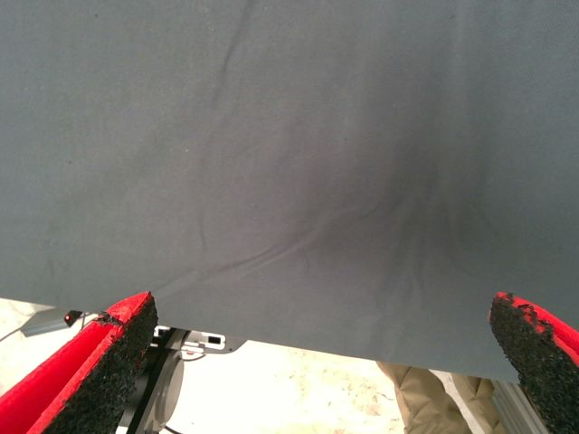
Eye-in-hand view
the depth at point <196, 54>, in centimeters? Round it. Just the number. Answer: 21
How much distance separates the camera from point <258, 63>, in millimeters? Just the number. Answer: 207
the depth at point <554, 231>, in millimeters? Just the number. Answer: 243
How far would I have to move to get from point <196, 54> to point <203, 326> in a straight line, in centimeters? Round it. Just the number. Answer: 21
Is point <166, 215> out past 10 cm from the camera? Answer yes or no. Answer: Yes.
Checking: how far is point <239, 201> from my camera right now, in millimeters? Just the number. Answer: 245
